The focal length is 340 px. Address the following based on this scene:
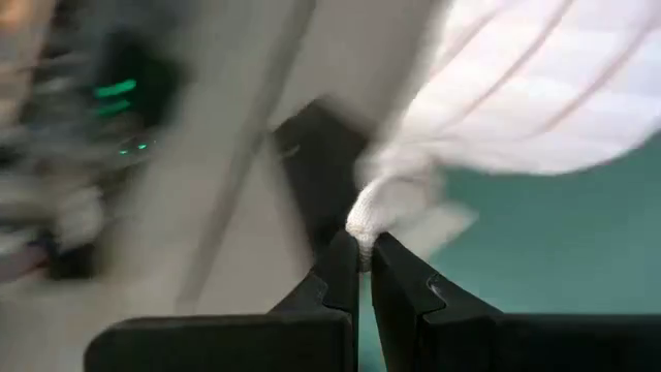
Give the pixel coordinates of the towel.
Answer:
(363, 219)

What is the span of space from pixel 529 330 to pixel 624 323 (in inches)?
0.40

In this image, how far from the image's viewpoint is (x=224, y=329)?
0.116 feet

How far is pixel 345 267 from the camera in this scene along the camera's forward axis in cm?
7.8

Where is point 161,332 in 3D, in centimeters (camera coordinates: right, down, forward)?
(-1.8, 1.5, 3.5)

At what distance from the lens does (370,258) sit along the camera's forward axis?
93 mm

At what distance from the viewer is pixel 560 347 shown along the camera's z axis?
36 millimetres

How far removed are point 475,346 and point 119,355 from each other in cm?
4.1

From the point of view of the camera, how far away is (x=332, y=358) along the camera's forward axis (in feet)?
0.120

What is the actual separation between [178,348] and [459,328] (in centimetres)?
3.5

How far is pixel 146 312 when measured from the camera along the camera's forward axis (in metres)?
2.038

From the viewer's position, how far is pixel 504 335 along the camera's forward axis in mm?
36

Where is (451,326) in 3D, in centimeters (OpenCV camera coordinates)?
(1.7, 2.0, 4.8)

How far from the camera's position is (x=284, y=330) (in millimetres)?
35
